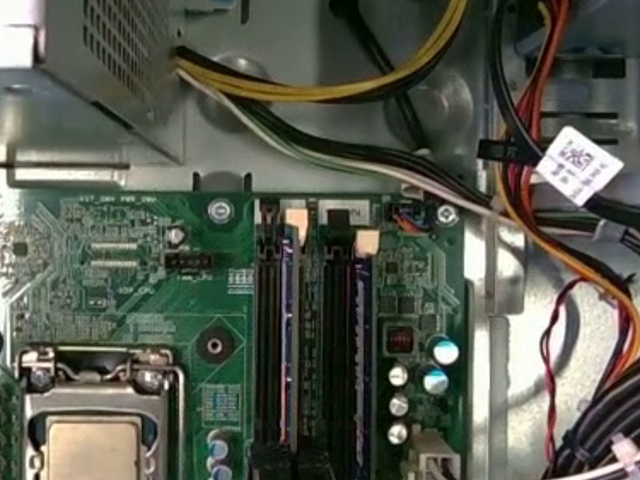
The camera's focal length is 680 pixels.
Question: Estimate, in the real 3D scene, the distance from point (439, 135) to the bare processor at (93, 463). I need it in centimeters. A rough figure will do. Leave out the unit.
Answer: 15

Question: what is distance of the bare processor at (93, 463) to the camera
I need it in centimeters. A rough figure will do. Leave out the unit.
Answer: 21

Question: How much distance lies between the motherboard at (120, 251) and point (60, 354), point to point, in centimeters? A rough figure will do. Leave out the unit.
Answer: 4

